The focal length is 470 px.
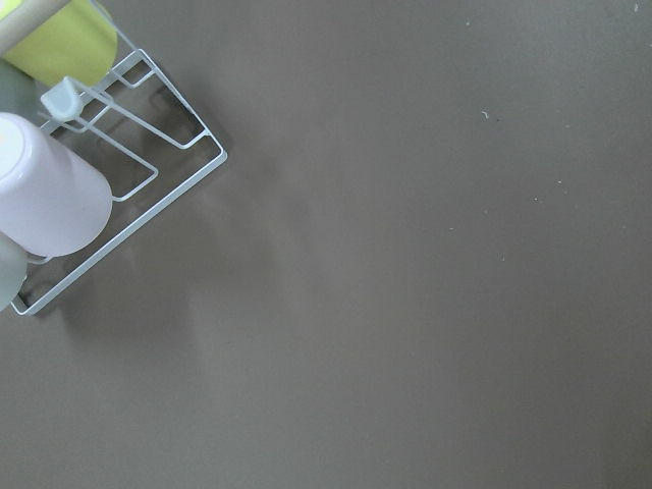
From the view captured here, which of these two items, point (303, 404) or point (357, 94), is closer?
point (303, 404)

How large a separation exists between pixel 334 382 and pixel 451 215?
0.172 m

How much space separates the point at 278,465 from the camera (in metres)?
0.389

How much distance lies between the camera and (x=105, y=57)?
350 millimetres

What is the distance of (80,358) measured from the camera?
0.413 metres

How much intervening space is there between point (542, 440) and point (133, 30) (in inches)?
20.08

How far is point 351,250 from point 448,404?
0.149 metres

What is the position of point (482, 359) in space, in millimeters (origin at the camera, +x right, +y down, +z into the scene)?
(127, 91, 388)

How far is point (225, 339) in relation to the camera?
0.406 metres

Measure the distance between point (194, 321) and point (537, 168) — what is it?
322mm

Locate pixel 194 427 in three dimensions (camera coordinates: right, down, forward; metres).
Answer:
(-0.111, 0.151, 0.398)

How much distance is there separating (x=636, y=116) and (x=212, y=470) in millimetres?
466

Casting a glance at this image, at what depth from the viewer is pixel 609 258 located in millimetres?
390

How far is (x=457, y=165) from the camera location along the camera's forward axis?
0.410 m

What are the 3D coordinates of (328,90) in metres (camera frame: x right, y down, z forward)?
(0.002, -0.142, 0.428)

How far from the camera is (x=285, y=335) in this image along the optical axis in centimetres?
40.2

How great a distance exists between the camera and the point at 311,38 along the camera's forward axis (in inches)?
17.13

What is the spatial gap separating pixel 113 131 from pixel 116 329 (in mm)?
180

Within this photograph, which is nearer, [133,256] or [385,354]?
[385,354]

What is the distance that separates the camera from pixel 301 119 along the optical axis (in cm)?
42.6
